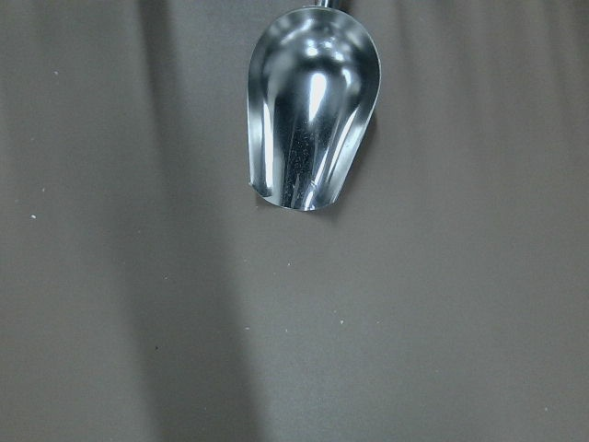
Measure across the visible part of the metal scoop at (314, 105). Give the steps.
Real size ≈ 9.5 cm
Opposite edges: (248, 105), (374, 105)
Size in the image = 374 − 248 = 126 px
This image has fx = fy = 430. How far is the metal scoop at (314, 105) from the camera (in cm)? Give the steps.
Depth = focal length × real size ÷ size in the image = 430 × 9.5 ÷ 126 = 32.4 cm
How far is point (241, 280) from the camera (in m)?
0.353
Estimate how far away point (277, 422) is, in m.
0.355
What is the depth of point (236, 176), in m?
0.351
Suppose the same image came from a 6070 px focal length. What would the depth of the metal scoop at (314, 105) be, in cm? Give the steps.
Depth = focal length × real size ÷ size in the image = 6070 × 9.5 ÷ 126 = 457.7 cm
